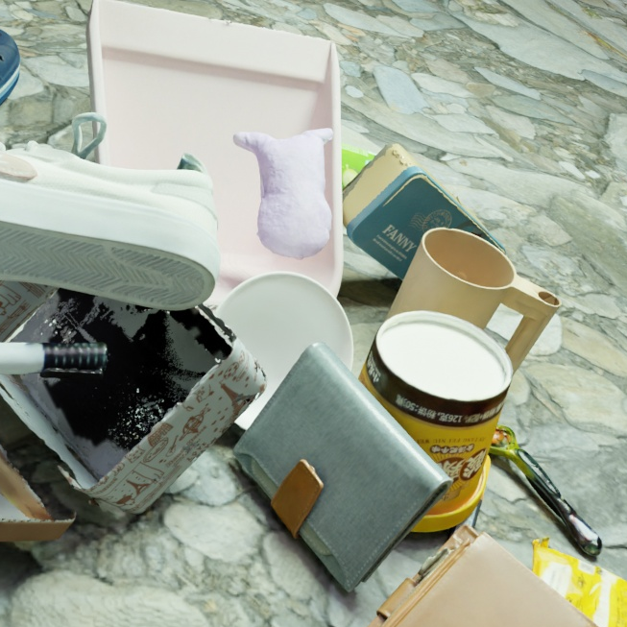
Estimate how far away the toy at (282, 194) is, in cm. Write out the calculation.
Endpoints: (298, 134), (298, 259)
Actual span: about 10.0 cm
Span in the image = 259 - 134 = 125 px
Focal length: about 880 px
Depth = focal length * actual span / span in the image = 880 * 10.0 / 125 = 70.4 cm
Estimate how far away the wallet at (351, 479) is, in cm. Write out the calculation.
Endpoints: (272, 394), (405, 536)
Actual span: about 12.5 cm
Span in the image = sqrt((405 - 272)^2 + (536 - 394)^2) = 195 px
Depth = focal length * actual span / span in the image = 880 * 12.5 / 195 = 56.4 cm
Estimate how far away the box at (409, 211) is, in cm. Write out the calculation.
Endpoints: (391, 144), (502, 251)
Actual span: about 14.0 cm
Span in the image = sqrt((502 - 391)^2 + (251 - 144)^2) = 154 px
Depth = focal length * actual span / span in the image = 880 * 14.0 / 154 = 80.0 cm
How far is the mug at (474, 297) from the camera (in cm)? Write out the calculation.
Endpoints: (409, 265), (548, 324)
Actual span: about 12.9 cm
Span in the image = sqrt((548 - 409)^2 + (324 - 265)^2) = 151 px
Depth = focal length * actual span / span in the image = 880 * 12.9 / 151 = 75.2 cm
